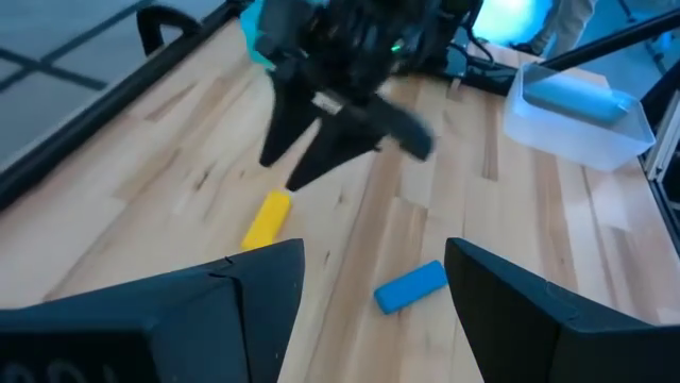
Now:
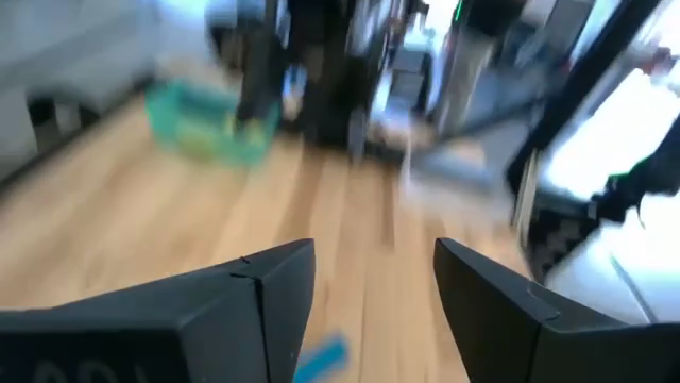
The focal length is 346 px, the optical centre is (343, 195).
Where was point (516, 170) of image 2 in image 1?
[658, 100]
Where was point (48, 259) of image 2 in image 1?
[164, 163]
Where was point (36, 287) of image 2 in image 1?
[157, 187]
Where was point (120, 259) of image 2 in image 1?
[224, 168]
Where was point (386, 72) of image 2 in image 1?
out of view
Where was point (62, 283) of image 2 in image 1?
[177, 185]
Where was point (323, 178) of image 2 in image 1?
[419, 102]
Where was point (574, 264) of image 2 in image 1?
out of view
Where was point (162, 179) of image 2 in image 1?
[258, 96]
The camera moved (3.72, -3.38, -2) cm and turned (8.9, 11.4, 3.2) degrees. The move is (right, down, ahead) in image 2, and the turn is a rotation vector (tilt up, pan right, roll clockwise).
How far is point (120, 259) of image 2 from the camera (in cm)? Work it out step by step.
Match in image 1: (224, 168)
Lens distortion: small
Corrected for the turn = (224, 168) rotated by (-8.9, -11.4, -3.2) degrees = (140, 231)
Parallax in y = 231 - 259 = -28 px
Pixels from centre = 231 - 195 = 36 px
Depth = (focal length * move down - pixels from centre * move ahead) / parallax = (346 * (-3.38) - 36 * (-2)) / (-28) = (-1169.48 - (-72)) / (-28) = -1097.48 / (-28) = 39.2 cm
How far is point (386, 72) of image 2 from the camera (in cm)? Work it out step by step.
Match in image 1: out of view, so can't triangulate
Depth: about 26.5 cm
